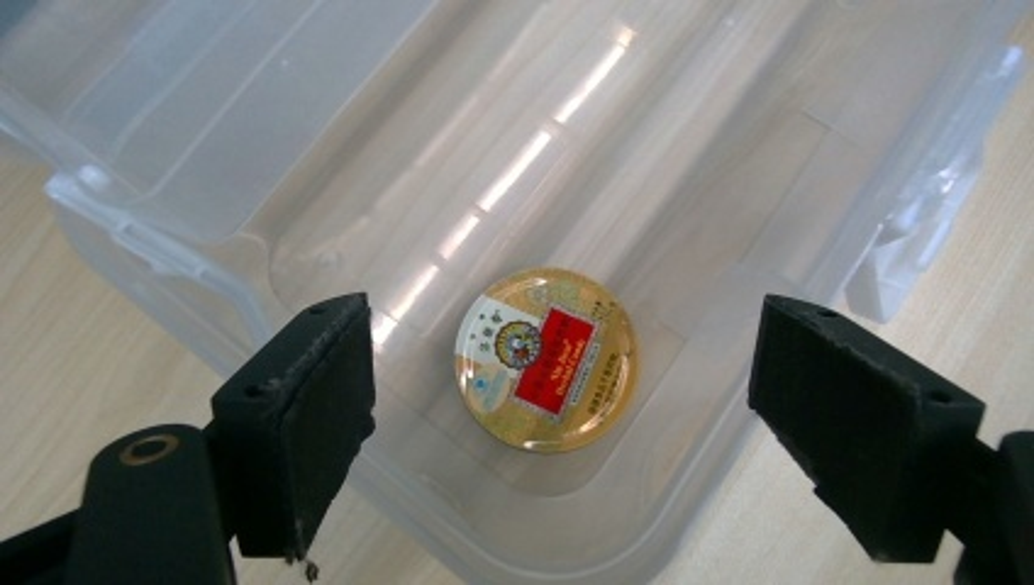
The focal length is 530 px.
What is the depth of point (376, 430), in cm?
22.2
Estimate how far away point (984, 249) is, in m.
0.228
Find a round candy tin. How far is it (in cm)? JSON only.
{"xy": [547, 357], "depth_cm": 19.9}
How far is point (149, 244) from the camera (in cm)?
11.3
